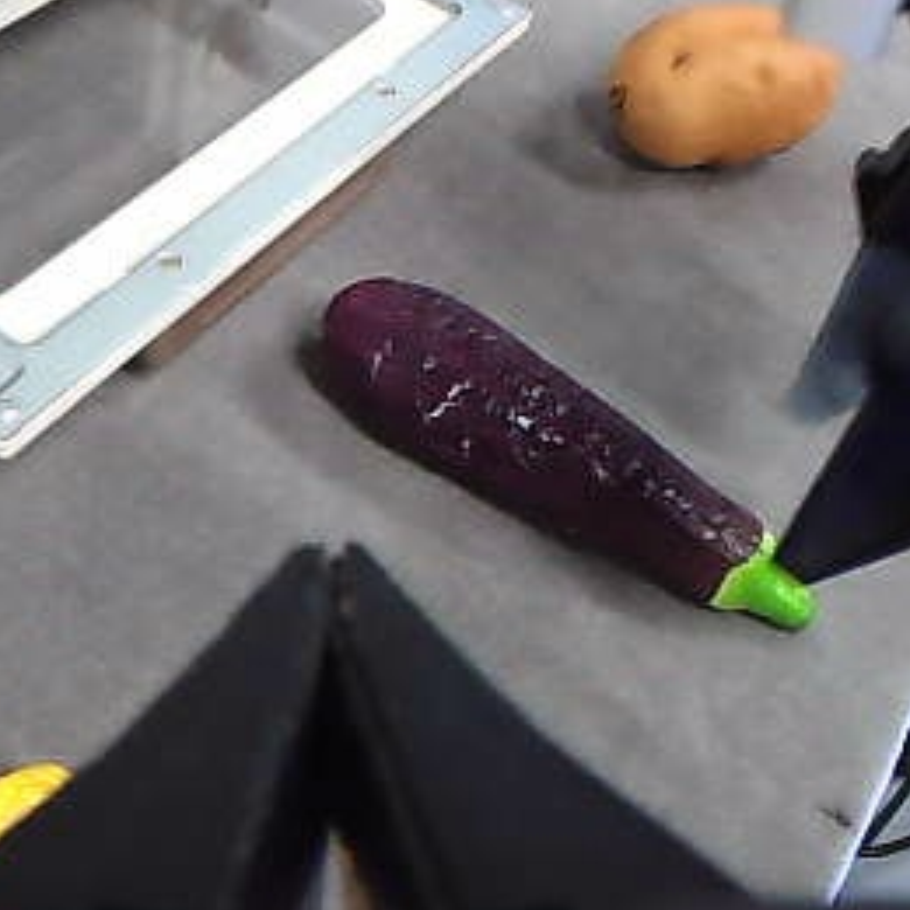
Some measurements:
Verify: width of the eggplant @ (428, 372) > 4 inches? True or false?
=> False
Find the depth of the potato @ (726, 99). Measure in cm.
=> 59.3 centimeters
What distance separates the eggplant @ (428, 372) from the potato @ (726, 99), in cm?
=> 18.8 centimeters
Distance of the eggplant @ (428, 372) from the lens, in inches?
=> 19.0 inches
